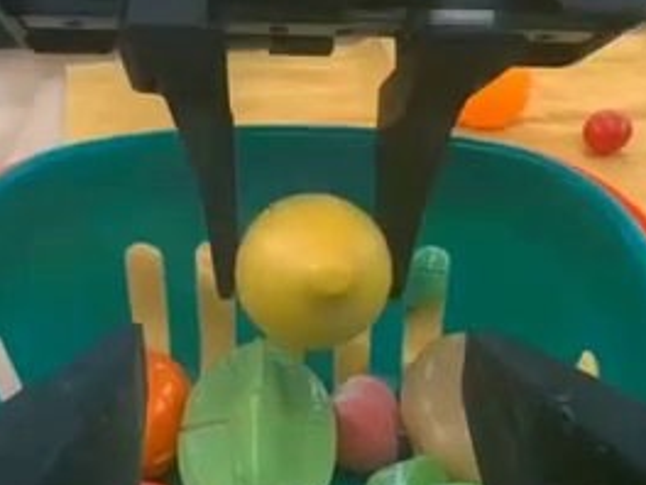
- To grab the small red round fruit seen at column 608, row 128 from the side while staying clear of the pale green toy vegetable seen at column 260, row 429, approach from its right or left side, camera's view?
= right
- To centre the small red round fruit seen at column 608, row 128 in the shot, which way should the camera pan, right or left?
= right
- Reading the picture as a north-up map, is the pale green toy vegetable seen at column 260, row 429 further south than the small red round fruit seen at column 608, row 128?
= yes
